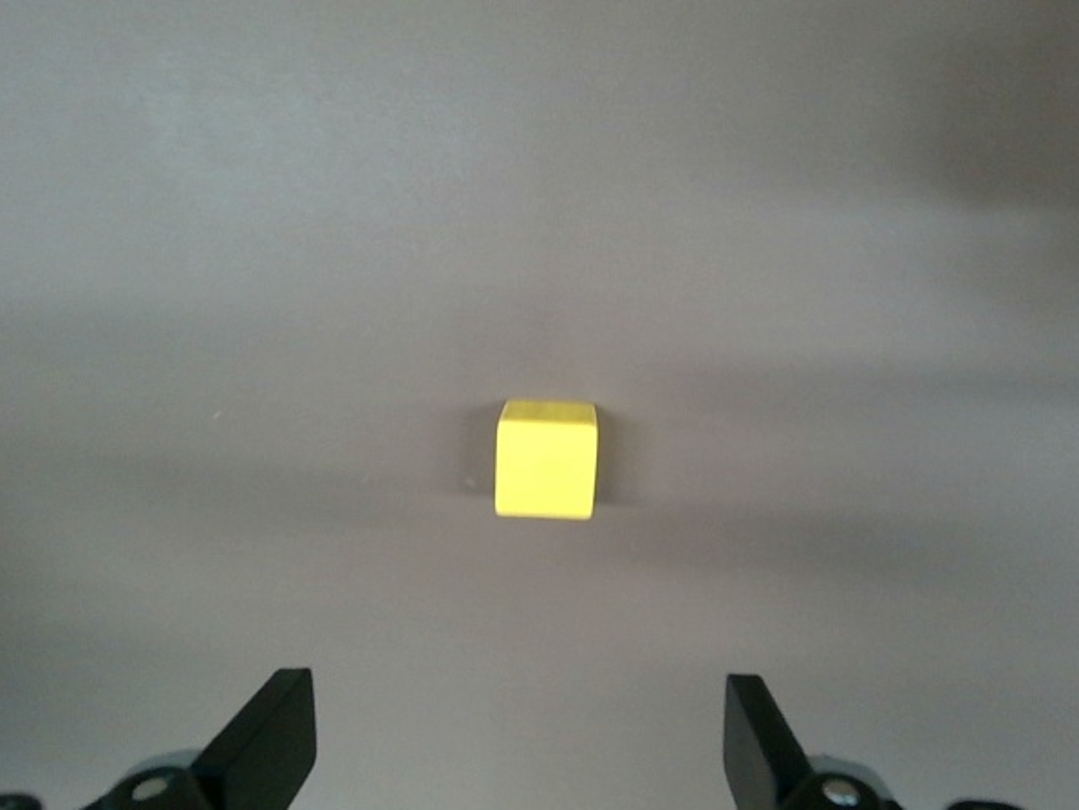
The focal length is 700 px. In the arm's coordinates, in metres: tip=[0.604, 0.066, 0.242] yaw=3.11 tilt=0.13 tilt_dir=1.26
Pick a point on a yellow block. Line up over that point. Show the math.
Yellow block: pixel (550, 438)
Spot straight below the gripper: (560, 465)
Error right in the image: about -0.004 m
Error up in the image: about 0.014 m
Image right, in the arm's axes = (cos(yaw), sin(yaw)) = (cos(3.11), sin(3.11)) = (-1.000, 0.032)
Image up, in the arm's axes = (-sin(yaw), cos(yaw)) = (-0.032, -1.000)
Move = error right * image right + error up * image up = -0.004 * (-1.000, 0.032) + 0.014 * (-0.032, -1.000) = (0.004, -0.014) m
Target = tip + move = (0.604, 0.066) + (0.004, -0.014) = (0.608, 0.052) m
Distance to move = sqrt(0.004^2 + (-0.014)^2) = 0.015 m
Lined up before moving (within 0.02 m)? 0.015 < 0.02, so yes
